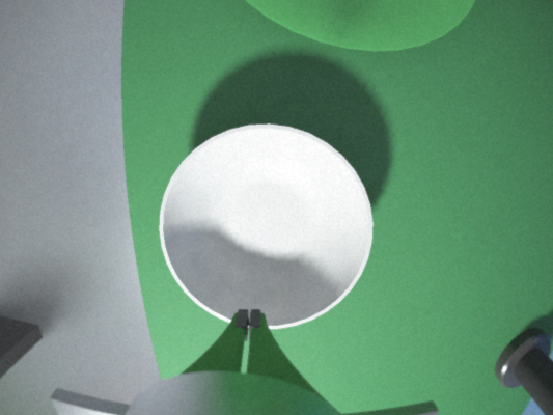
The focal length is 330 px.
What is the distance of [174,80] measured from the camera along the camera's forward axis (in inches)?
10.28

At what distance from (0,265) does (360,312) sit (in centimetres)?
179.9

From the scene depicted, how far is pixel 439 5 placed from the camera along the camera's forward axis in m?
0.229

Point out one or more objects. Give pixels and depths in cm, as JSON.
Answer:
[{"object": "bowl", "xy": [266, 224], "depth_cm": 28.4}]

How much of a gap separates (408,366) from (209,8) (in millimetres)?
423

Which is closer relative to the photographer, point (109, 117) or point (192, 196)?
point (192, 196)

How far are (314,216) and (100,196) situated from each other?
45.18 inches

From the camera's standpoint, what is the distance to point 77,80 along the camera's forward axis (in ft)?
3.479

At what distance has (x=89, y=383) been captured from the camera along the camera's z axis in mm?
1394

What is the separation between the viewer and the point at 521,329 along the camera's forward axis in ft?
1.038

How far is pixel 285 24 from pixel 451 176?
20.1 cm

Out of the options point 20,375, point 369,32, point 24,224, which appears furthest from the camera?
point 20,375

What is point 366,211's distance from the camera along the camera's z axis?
9.39 inches

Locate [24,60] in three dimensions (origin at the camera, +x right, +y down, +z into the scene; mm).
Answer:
(-1113, -646, 1033)

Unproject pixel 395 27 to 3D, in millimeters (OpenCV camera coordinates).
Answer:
(102, -152, 235)

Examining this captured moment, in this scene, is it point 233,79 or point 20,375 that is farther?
point 20,375

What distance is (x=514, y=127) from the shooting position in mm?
264

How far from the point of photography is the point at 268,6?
0.230 m
